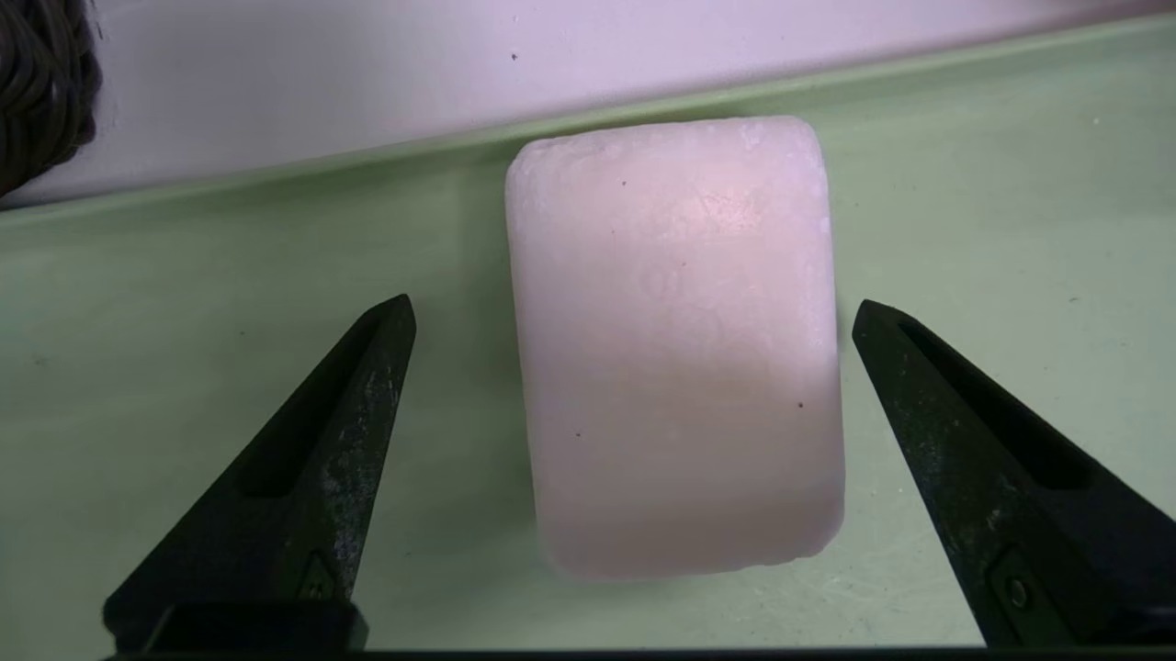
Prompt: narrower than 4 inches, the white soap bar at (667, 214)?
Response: Yes.

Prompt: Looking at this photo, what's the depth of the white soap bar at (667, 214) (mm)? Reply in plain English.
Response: The white soap bar at (667, 214) sits 109 millimeters from the camera.

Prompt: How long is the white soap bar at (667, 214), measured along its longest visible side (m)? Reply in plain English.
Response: The longest visible dimension of the white soap bar at (667, 214) is 0.085 meters.

